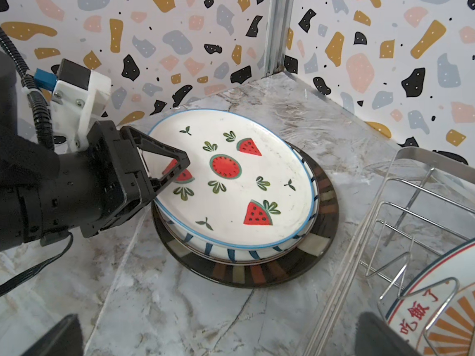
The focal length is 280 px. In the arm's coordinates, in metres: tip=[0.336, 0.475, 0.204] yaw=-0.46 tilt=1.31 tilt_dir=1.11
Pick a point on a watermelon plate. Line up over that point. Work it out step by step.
Watermelon plate: at (236, 199)
Going straight down, the gripper lands: below the picture
Gap right in the picture ≈ 0.024 m
Gap up in the picture ≈ 0.176 m
Picture right, in the arm's axes = (cos(yaw), sin(yaw)) = (cos(-0.46), sin(-0.46)) = (0.896, -0.444)
Picture up, in the arm's axes = (-sin(yaw), cos(yaw)) = (0.444, 0.896)
Move = gap right × picture right + gap up × picture up = 0.024 × (0.896, -0.444) + 0.176 × (0.444, 0.896) = (0.100, 0.147) m
New position = tip + move = (0.336, 0.475) + (0.100, 0.147) = (0.436, 0.622) m
Distance to move = √(0.100² + 0.147²) = 0.178 m
Lined up before moving (within 0.02 m)? 0.178 ≥ 0.02, so no
